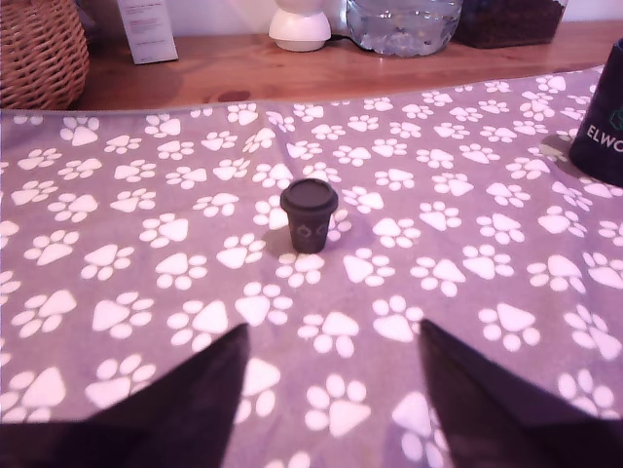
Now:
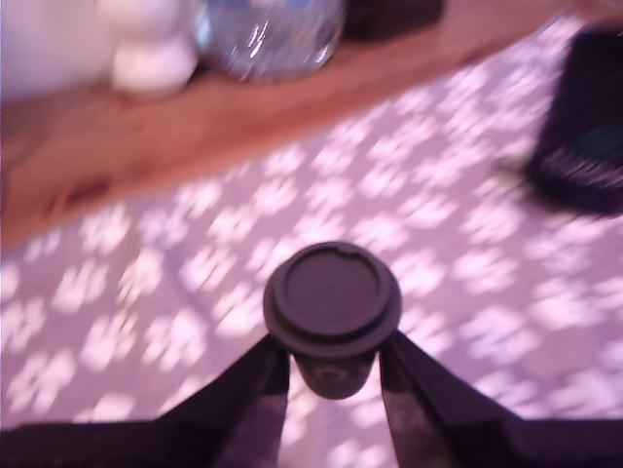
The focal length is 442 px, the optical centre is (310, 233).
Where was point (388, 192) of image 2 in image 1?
[457, 136]
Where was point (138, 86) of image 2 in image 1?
[286, 38]
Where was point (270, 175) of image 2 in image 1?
[366, 109]
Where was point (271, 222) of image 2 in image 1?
[357, 135]
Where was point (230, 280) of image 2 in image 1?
[317, 158]
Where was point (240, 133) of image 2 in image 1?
[352, 82]
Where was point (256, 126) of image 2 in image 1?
[366, 80]
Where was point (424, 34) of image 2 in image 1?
[532, 48]
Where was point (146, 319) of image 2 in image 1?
[257, 162]
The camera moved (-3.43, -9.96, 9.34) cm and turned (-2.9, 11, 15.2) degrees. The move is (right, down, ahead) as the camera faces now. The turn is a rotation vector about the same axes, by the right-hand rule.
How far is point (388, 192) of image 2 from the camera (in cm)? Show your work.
Match in image 1: (457, 136)
Lens distortion: small
Without the rotation = (457, 136) rotated by (2.9, -11, -15.2) degrees = (337, 93)
Shift in y = 93 − 192 = -99 px
Pixels from centre = 93 − 233 = -140 px
Depth = (focal length × move down − pixels from centre × move ahead) ÷ shift = (442 × (-9.96) − (-140) × 9.34) ÷ (-99) = (-4402.32 − (-1307.6)) ÷ (-99) = -3094.72 ÷ (-99) = 31.3 cm
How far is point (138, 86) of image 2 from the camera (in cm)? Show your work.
Match in image 1: (286, 38)
Lens distortion: small
Without the rotation = (286, 38) rotated by (2.9, -11, -15.2) degrees = (141, 28)
Shift in y = 28 − 86 = -58 px
Pixels from centre = 28 − 233 = -205 px
Depth = (focal length × move down − pixels from centre × move ahead) ÷ shift = (442 × (-9.96) − (-205) × 9.34) ÷ (-58) = (-4402.32 − (-1914.7)) ÷ (-58) = -2487.62 ÷ (-58) = 42.9 cm
